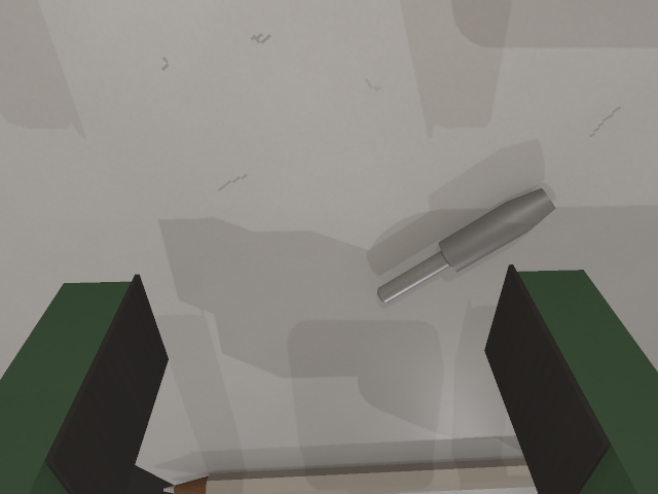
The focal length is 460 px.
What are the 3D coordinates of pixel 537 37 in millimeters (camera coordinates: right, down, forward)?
(36, -36, 78)

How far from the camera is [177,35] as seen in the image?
0.08 metres

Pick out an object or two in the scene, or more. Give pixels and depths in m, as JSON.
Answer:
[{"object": "plug", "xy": [475, 241], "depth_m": 0.094}, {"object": "pencil", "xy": [367, 479], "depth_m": 0.149}]

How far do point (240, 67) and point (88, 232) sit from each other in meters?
0.05

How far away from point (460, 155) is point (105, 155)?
7.0 cm

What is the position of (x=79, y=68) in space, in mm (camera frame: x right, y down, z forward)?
(-44, -31, 80)

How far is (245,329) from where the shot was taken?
118mm

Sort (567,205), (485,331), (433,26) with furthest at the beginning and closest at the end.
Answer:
1. (485,331)
2. (567,205)
3. (433,26)

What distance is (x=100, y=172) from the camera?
0.301 ft

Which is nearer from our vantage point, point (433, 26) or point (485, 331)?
point (433, 26)

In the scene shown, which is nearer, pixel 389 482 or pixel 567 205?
pixel 567 205

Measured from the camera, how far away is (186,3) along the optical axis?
0.245ft

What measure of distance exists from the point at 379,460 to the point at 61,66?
0.465ft

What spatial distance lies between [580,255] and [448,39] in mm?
59

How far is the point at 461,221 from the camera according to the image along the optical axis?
0.10m

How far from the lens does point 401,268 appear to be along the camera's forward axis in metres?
0.11

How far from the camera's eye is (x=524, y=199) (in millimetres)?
92

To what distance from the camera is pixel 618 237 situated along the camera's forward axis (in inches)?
4.03
